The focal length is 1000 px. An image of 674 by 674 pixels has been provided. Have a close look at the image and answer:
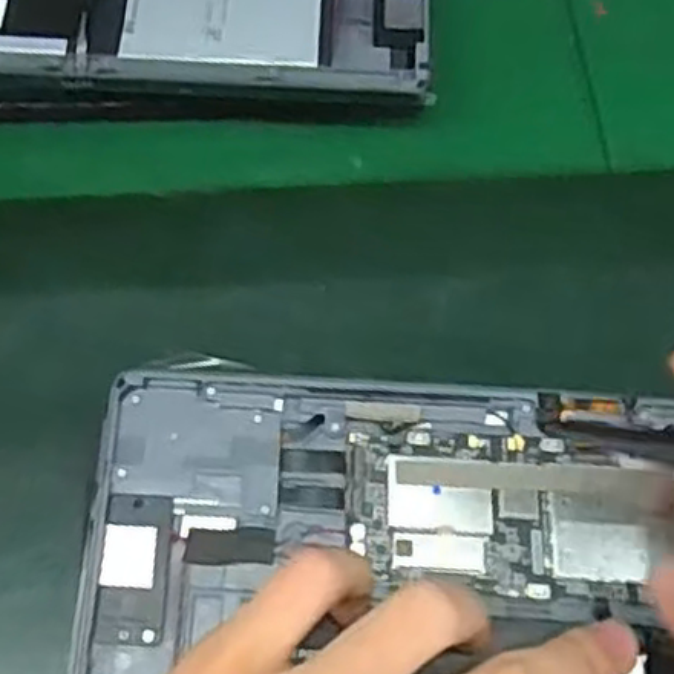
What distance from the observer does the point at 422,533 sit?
0.28 metres

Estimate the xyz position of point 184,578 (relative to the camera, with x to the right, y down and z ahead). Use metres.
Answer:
(-0.042, 0.066, 0.275)

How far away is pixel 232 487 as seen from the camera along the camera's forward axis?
0.28 meters

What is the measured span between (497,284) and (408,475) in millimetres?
87

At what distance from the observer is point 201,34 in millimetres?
366

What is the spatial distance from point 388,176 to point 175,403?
13.0cm

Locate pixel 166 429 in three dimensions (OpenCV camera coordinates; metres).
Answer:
(-0.050, 0.027, 0.288)

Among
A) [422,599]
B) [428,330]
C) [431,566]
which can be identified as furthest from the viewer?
[428,330]

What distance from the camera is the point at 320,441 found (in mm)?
292

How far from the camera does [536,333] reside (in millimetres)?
334

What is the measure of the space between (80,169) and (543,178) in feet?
0.57

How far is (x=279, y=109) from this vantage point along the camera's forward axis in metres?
0.37

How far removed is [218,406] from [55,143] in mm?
138

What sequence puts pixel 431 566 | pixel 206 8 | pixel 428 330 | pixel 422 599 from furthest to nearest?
pixel 206 8 > pixel 428 330 > pixel 431 566 > pixel 422 599

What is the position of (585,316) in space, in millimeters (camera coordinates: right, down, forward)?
(81, -7, 337)

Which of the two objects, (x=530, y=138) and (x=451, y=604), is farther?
(x=530, y=138)

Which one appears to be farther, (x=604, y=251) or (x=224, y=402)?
(x=604, y=251)

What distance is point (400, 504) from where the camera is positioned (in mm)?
285

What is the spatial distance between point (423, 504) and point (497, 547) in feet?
0.07

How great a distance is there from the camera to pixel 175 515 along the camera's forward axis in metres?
0.28

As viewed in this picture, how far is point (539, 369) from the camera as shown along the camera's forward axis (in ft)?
1.07

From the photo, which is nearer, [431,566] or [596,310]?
[431,566]

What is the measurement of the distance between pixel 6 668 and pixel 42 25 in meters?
0.23
